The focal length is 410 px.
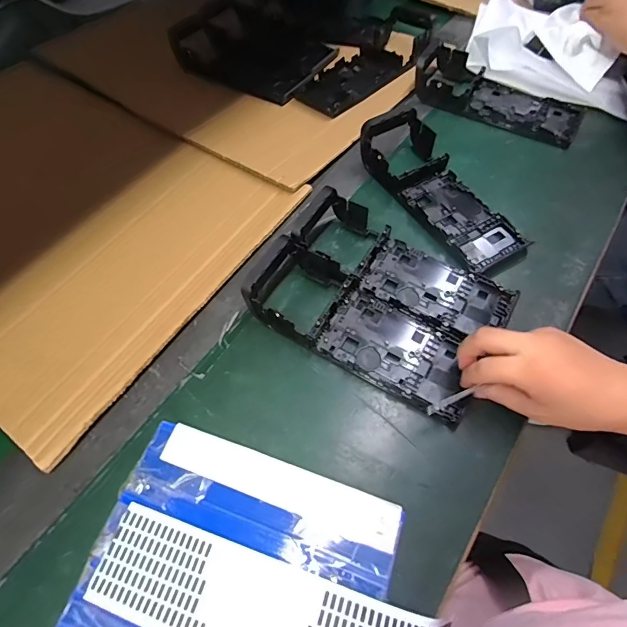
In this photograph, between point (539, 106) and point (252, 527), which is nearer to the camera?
point (252, 527)

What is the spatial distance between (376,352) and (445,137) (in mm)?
336

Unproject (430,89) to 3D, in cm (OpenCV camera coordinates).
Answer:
(15.6, -29.9, 55.1)

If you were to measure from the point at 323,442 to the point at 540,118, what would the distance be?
0.510m

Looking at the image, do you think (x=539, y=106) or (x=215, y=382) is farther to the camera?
(x=539, y=106)

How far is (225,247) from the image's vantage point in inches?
17.22

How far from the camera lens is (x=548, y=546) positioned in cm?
93.4

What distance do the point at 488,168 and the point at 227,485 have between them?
1.542ft

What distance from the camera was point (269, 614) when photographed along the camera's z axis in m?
0.269

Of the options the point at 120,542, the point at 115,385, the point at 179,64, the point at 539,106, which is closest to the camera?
the point at 120,542

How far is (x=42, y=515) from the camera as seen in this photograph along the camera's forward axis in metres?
0.310

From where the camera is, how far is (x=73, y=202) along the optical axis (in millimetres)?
529

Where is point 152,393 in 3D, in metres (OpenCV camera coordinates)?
(-0.144, 0.072, 0.357)

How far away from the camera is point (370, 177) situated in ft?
1.628

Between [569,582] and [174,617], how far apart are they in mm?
361

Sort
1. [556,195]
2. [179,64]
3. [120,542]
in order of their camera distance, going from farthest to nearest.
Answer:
[179,64] > [556,195] > [120,542]

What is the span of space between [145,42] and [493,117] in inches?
22.47

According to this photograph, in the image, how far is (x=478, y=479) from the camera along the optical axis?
31.9cm

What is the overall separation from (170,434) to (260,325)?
0.408ft

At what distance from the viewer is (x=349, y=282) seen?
0.384 metres

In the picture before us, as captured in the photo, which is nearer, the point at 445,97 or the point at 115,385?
the point at 115,385

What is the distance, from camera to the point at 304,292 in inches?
16.18

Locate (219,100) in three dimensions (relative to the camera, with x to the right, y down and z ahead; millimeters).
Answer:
(-134, -300, 575)
